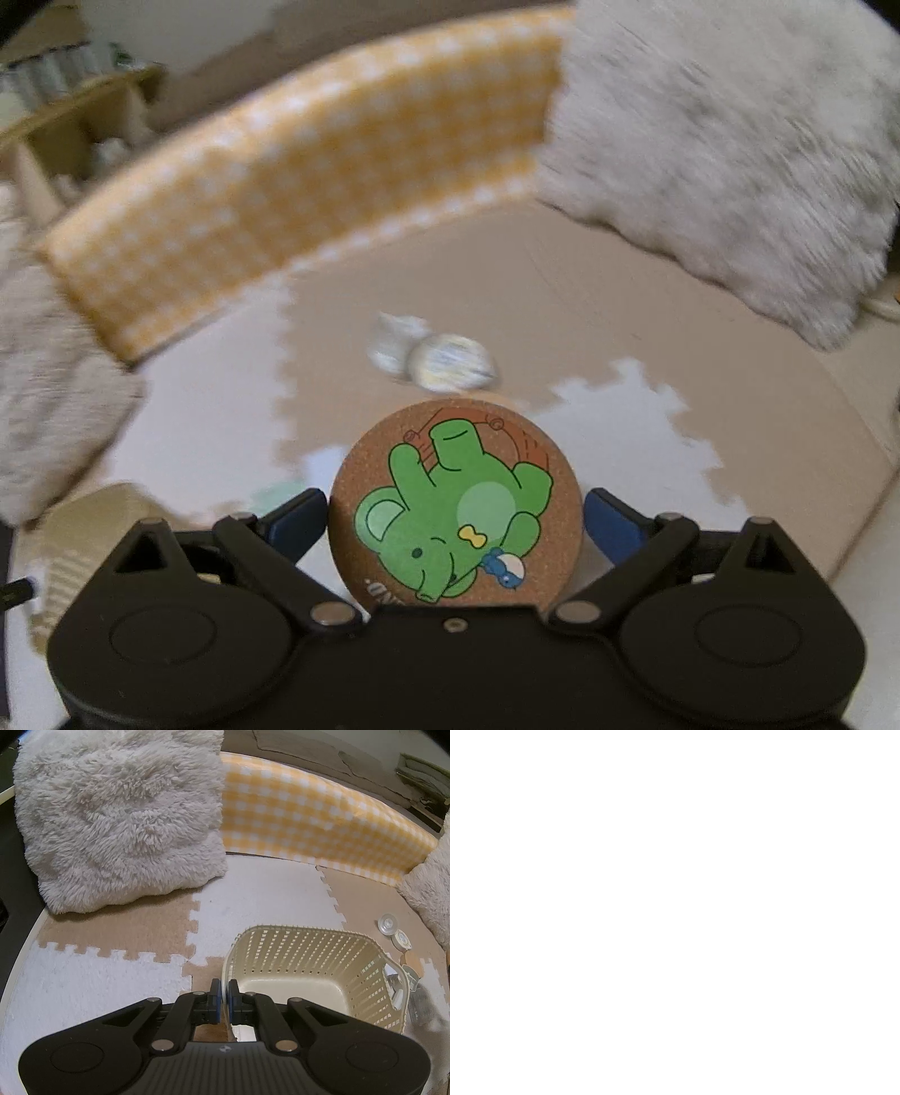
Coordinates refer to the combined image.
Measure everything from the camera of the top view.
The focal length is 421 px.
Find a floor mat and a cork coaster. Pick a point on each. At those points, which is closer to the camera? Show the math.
Floor mat: at (591, 292), depth ≈ 34.2 cm
Cork coaster: at (455, 503), depth ≈ 12.4 cm
Compare the depths: 12.4 < 34.2
Closer: cork coaster
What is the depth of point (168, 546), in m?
0.065
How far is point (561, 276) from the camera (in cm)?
36.3
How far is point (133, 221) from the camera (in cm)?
33.3
